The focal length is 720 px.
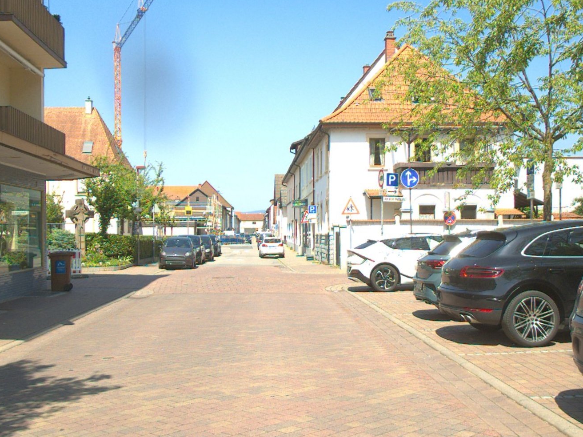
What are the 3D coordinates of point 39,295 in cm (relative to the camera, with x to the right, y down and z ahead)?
(-647, 188, 1831)

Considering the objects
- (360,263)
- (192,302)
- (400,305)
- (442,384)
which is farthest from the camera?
(360,263)

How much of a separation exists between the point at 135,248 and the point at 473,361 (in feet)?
92.3

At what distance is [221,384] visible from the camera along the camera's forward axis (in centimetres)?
726

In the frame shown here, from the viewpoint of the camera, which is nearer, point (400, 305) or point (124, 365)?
point (124, 365)

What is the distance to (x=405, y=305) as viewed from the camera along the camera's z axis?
15.6 meters

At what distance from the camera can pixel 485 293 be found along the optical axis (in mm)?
9636

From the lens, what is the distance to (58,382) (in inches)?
300

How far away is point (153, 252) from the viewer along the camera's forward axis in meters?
41.7

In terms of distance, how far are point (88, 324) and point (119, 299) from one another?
15.7 feet

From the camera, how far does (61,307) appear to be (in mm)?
15592

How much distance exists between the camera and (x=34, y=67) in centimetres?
1904

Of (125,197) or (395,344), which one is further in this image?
(125,197)

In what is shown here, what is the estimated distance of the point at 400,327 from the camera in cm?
1225

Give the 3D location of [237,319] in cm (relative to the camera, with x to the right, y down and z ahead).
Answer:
(-101, 177, 1320)

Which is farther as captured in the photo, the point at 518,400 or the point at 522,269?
the point at 522,269

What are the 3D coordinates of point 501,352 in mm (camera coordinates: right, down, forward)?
(2708, 1642, 9243)

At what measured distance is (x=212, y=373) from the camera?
7912 mm

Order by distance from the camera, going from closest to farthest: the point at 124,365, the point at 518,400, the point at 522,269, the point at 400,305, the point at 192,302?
1. the point at 518,400
2. the point at 124,365
3. the point at 522,269
4. the point at 400,305
5. the point at 192,302

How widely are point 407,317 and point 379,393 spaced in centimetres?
664

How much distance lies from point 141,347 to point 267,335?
2.01m

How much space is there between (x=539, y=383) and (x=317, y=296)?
36.8 ft

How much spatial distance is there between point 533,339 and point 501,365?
1.48 m
